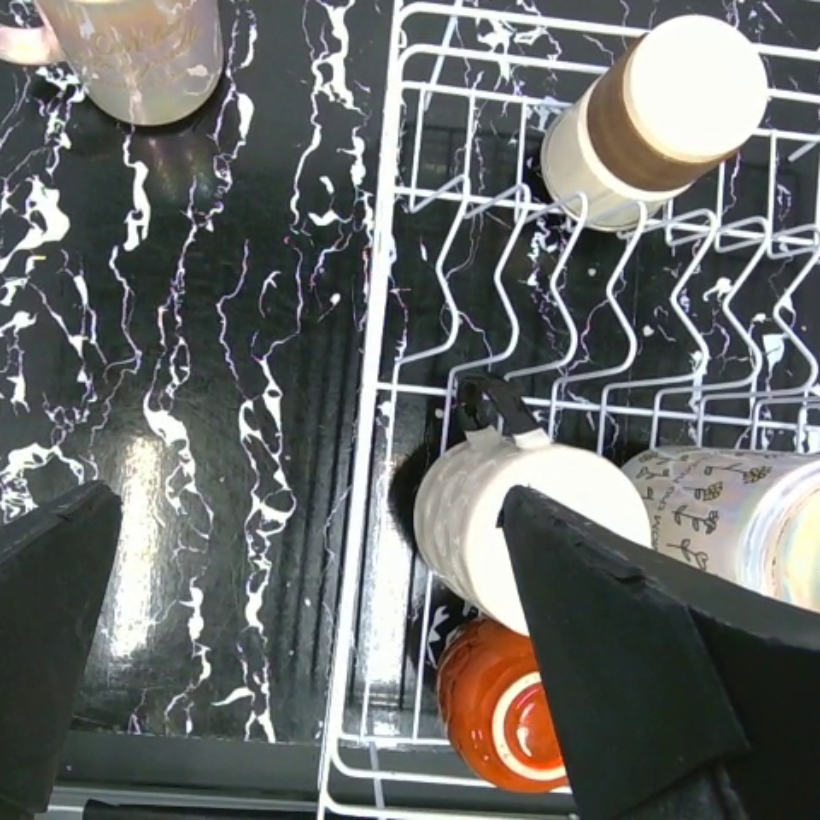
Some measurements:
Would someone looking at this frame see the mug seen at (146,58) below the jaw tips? No.
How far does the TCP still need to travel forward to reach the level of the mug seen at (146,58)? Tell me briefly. Something like 25.3 cm.
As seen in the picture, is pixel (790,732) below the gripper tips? Yes.
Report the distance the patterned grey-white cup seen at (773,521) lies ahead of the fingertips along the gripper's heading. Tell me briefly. Estimated 5.2 cm.
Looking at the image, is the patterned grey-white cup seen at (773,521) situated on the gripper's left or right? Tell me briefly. From what I can see, right.
